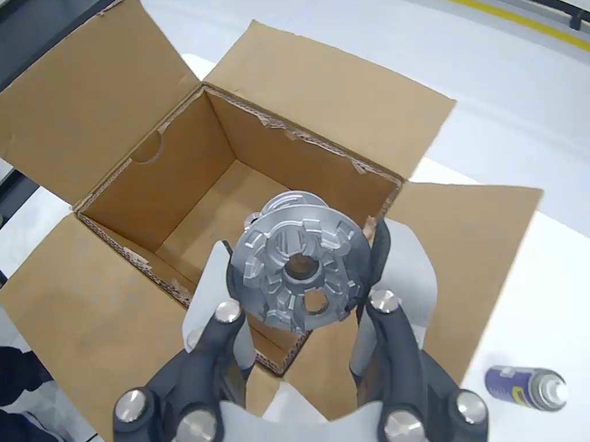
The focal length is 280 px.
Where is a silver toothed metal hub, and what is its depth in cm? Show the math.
Position in the image: (299, 268)
Endpoints: (263, 321), (336, 210)
Size in pixels = √((336 - 263)² + (321 - 210)²) = 133 px
True size ≈ 5.2 cm
Depth = focal length × true size / size in pixels = 280 × 5.2 / 133 = 10.9 cm
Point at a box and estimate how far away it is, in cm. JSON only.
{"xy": [144, 179], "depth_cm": 36.6}
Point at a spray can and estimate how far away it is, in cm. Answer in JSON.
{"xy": [524, 389], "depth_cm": 29.2}
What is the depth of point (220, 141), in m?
0.451
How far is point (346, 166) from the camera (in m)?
0.332
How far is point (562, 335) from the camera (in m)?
0.372
